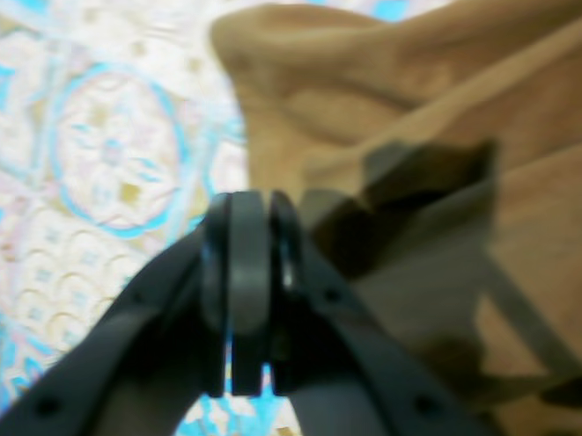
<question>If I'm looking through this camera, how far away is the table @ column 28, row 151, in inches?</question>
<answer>10.4 in</answer>
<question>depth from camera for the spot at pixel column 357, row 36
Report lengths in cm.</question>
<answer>17.1 cm</answer>
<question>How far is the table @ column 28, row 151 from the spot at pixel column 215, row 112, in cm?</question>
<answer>12.1 cm</answer>
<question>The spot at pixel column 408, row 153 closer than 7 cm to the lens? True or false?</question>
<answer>false</answer>
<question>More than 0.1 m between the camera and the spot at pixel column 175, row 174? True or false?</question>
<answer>true</answer>
